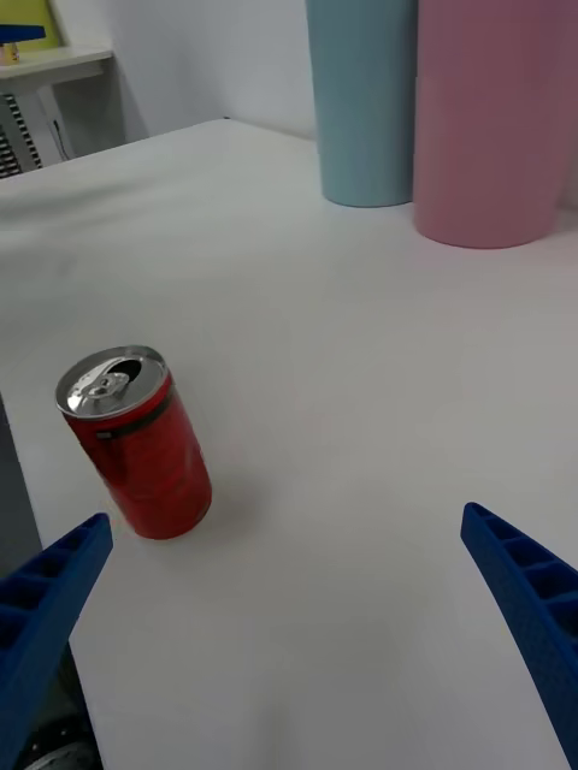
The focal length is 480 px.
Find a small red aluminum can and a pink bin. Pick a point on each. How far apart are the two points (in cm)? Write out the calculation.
Small red aluminum can: at (136, 444), depth ≈ 21.5 cm
Pink bin: at (496, 117), depth ≈ 40.2 cm
Gap across the image ≈ 36.0 cm
Depth gap = 40.2 − 21.5 = 18.7 cm
Straight-line distance = √(gap across the image² + depth gap²) = √(36.0² + 18.7²) = 40.6 cm
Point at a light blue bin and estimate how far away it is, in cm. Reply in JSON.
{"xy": [364, 98], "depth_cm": 51.2}
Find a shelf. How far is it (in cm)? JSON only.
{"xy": [49, 59], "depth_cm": 150.6}
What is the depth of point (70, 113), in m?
2.341
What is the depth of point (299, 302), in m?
0.443
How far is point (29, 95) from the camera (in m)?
1.506
